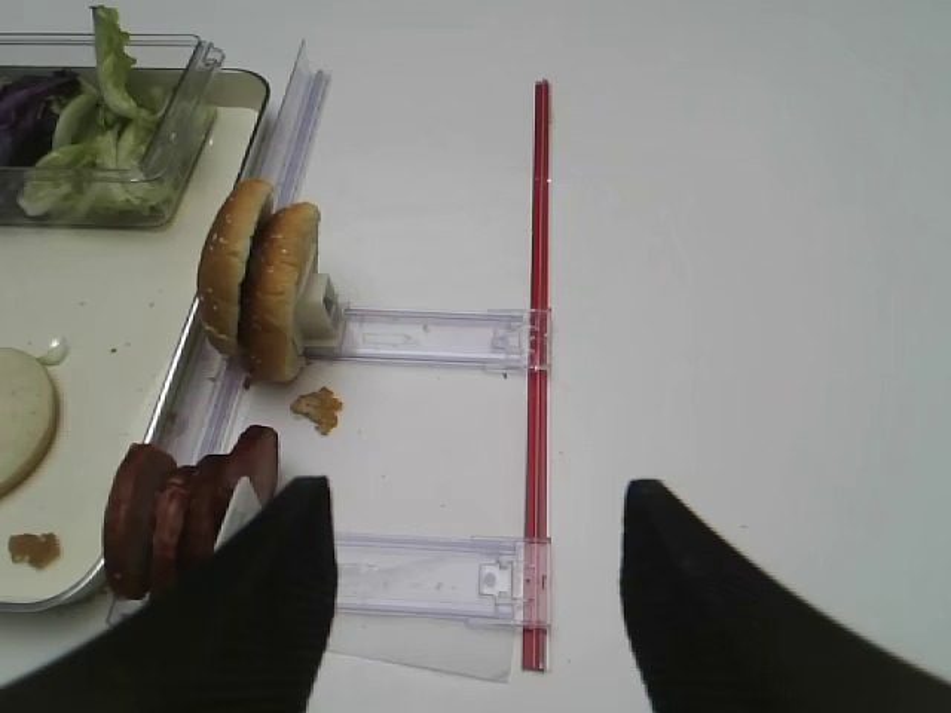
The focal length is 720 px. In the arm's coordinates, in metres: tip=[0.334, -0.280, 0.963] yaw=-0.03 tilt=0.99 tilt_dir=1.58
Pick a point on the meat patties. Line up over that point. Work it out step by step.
Meat patties: at (182, 499)
Spot straight below the gripper: below the image
Offset right in the image ~ -0.126 m
Offset up in the image ~ 0.071 m
Image right, in the arm's axes = (cos(yaw), sin(yaw)) = (cos(-0.03), sin(-0.03)) = (1.000, -0.030)
Image up, in the arm's axes = (-sin(yaw), cos(yaw)) = (0.030, 1.000)
Move = offset right * image right + offset up * image up = -0.126 * (1.000, -0.030) + 0.071 * (0.030, 1.000) = (-0.124, 0.075) m
Target = tip + move = (0.334, -0.280) + (-0.124, 0.075) = (0.210, -0.205) m
Distance to move = sqrt((-0.124)**2 + 0.075**2) = 0.145 m
Lined up before the move (within 0.02 m)? 0.145 >= 0.02, so no
